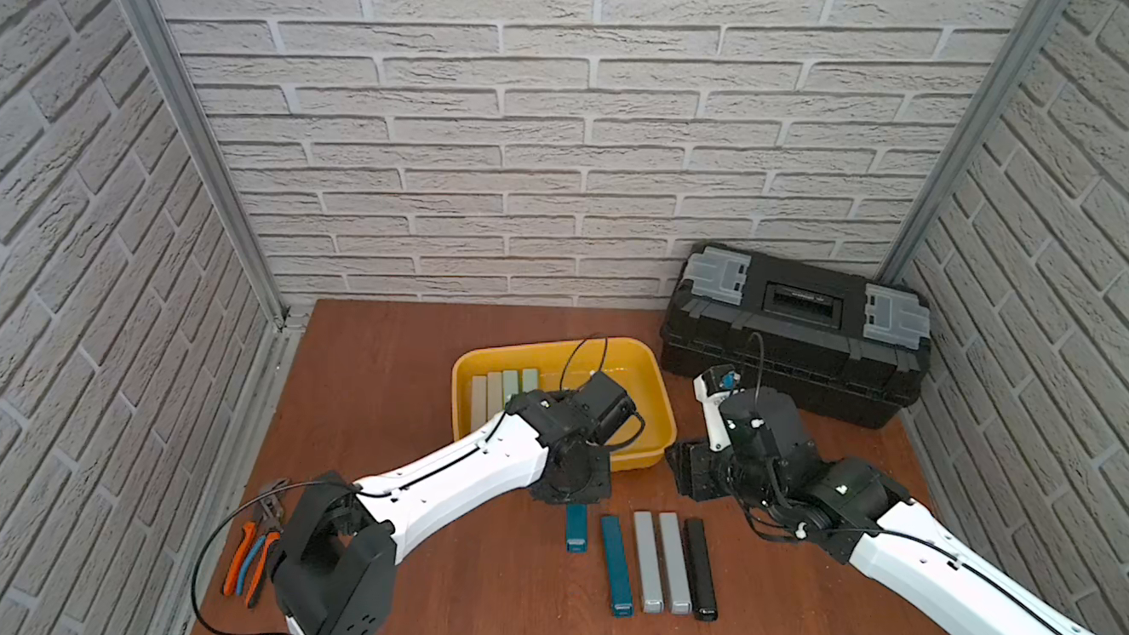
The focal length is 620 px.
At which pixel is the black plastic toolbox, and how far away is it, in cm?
(833, 344), 96.4 cm
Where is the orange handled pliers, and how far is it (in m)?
(249, 530), 0.919 m
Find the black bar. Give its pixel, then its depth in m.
(704, 603), 0.858 m
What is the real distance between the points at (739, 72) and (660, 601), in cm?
76.8
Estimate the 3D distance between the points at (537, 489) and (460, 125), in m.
0.584
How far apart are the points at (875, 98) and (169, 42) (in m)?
1.030
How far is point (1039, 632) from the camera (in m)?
0.436
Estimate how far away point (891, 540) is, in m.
0.493
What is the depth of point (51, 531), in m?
0.693
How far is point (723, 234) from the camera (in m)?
1.131
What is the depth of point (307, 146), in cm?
100.3
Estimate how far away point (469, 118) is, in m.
0.966
